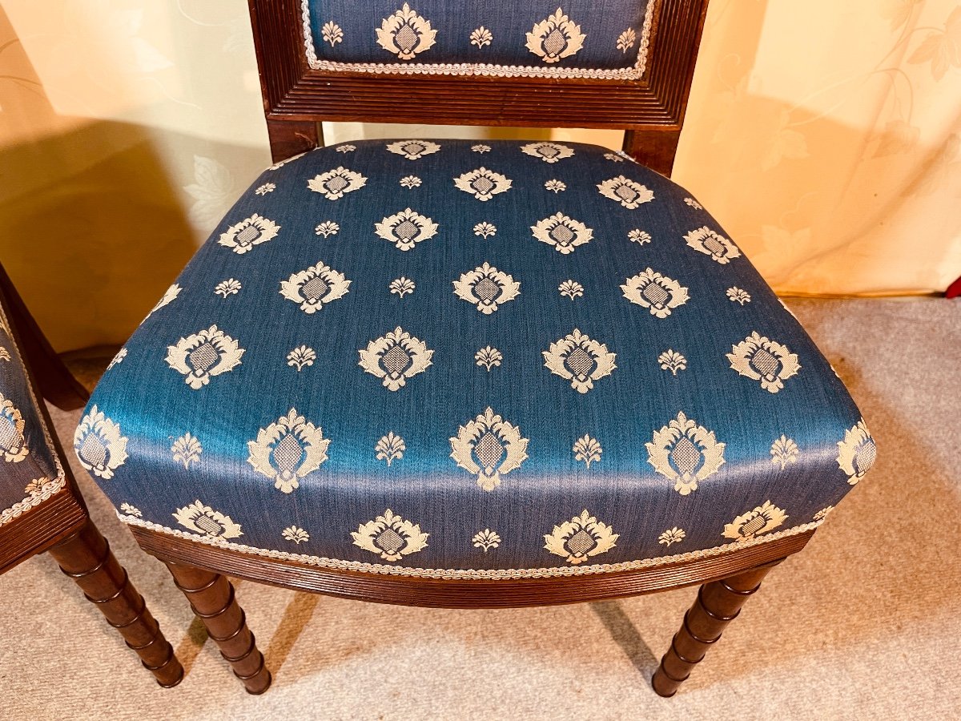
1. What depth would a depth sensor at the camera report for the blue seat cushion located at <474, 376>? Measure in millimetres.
Roughly 617 millimeters from the viewpoint.
